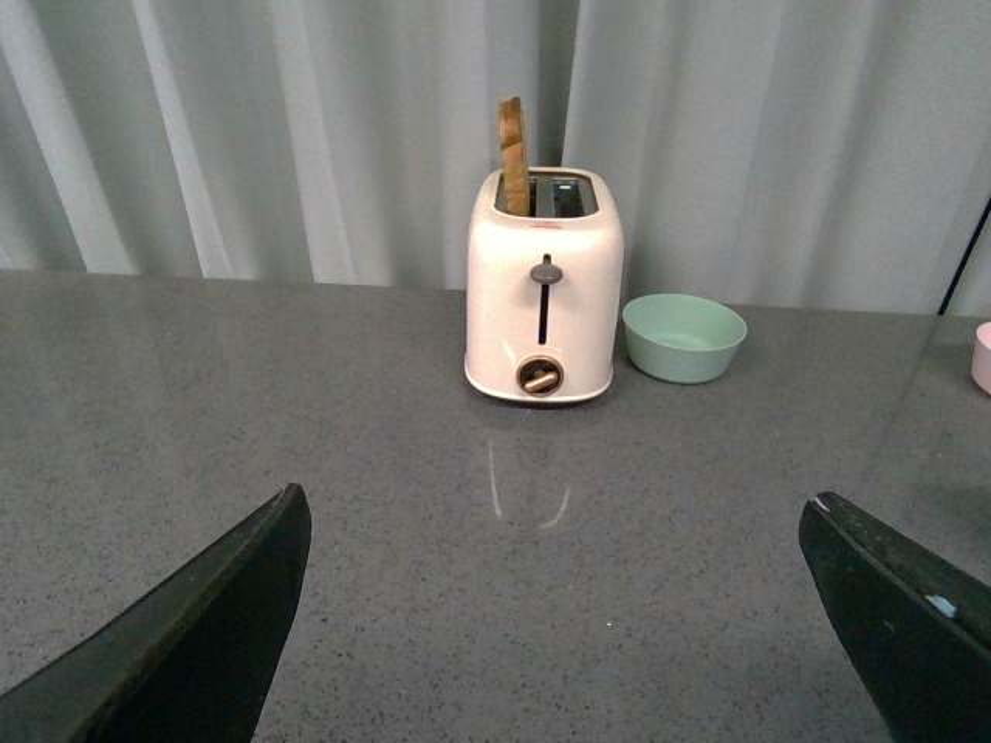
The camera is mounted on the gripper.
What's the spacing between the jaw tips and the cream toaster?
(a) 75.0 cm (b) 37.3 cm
b
